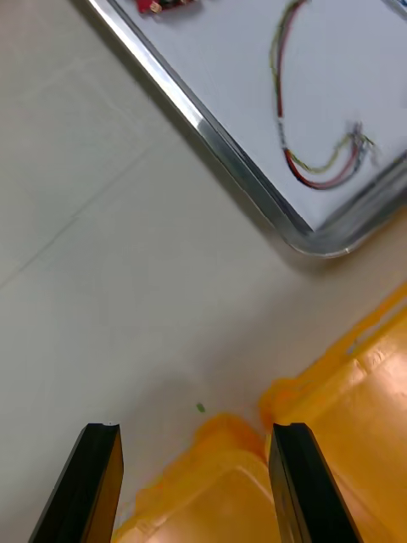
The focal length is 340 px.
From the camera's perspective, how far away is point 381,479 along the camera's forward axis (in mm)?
296

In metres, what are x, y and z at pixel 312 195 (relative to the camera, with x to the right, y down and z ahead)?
(0.097, -0.063, 0.278)

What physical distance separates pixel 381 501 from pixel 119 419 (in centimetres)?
24.6

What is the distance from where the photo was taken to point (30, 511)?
0.297 m

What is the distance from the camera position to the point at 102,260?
27.8 centimetres

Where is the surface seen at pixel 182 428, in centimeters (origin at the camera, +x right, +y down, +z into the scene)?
(-1.2, 13.7, 29.1)

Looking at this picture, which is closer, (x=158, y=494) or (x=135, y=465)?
(x=158, y=494)

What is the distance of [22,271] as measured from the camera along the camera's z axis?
0.913 ft

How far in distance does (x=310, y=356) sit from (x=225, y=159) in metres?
0.182

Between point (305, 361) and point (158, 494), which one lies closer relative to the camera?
point (158, 494)

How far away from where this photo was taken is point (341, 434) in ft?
0.958

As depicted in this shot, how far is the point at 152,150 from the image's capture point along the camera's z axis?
0.901ft

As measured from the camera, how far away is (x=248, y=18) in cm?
26.7

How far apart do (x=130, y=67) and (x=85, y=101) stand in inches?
1.80

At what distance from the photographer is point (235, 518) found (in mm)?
297

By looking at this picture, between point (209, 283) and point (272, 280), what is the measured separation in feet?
0.177

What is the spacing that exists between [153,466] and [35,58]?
358mm

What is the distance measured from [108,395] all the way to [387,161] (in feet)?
1.009

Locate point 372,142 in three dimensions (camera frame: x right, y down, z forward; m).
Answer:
(0.147, -0.107, 0.276)

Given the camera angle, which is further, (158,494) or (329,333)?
(329,333)

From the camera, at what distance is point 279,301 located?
0.285m
